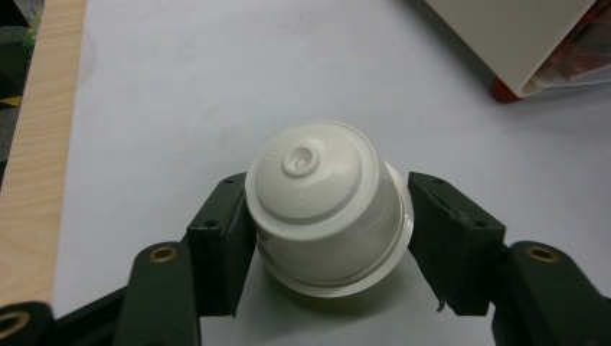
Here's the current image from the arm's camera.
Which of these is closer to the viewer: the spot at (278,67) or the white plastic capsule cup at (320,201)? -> the white plastic capsule cup at (320,201)
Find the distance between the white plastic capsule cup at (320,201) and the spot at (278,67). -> 11.9 centimetres
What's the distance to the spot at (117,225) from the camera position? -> 12.1 centimetres
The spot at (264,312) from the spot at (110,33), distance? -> 18.4 centimetres
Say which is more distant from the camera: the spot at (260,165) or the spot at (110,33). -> the spot at (110,33)
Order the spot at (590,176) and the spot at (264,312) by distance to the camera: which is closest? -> the spot at (264,312)
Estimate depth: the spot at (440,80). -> 17.1 centimetres
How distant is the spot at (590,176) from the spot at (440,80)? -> 8.2 centimetres
